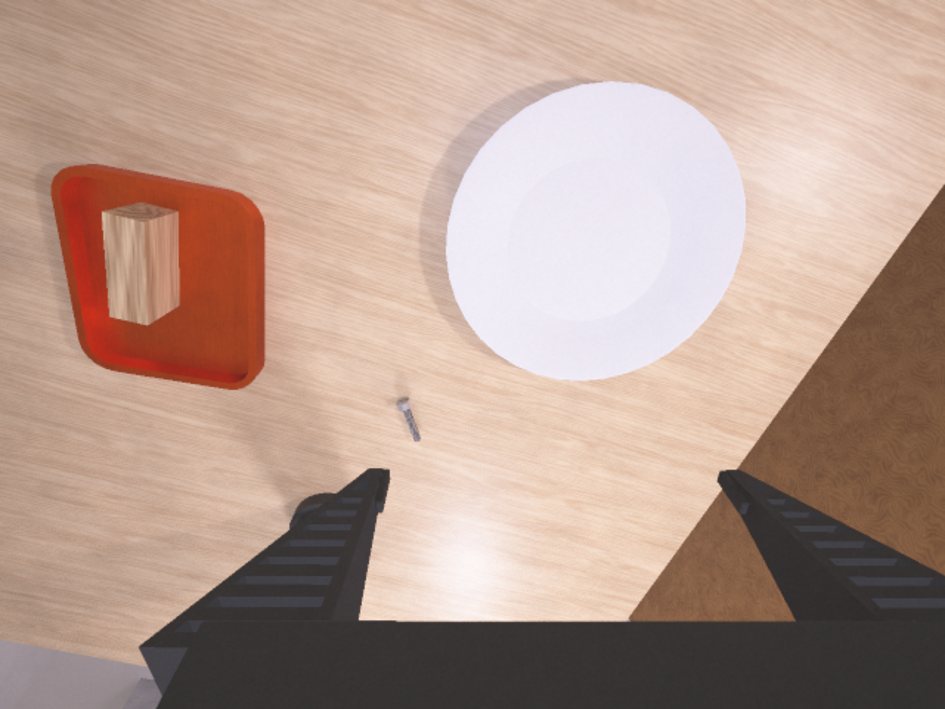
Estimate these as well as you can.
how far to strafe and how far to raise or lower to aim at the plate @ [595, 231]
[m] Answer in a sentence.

That's 0.08 m right and 0.01 m up.

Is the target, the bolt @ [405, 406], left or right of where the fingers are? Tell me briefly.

My answer: left.

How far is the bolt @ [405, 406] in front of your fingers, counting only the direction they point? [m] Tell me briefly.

0.28 m more.

